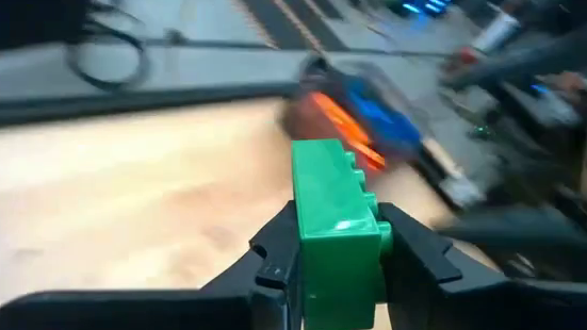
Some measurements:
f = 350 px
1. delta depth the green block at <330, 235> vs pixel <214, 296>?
46 mm farther.
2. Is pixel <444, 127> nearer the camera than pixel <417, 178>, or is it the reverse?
That's pixel <417, 178>.
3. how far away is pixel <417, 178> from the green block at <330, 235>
It's about 640 mm.
